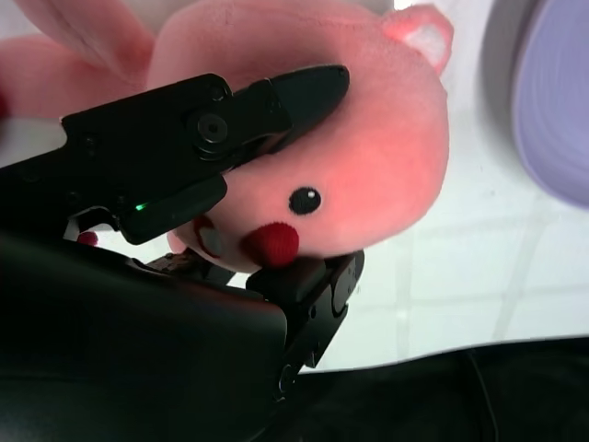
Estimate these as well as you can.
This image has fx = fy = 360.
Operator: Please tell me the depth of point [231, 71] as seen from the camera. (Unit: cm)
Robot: 10.5
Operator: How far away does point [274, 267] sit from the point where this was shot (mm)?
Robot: 107
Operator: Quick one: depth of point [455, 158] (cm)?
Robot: 19.8
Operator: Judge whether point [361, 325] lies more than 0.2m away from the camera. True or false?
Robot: true
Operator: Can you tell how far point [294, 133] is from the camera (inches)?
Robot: 3.6
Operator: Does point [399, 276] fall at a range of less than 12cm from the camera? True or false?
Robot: false
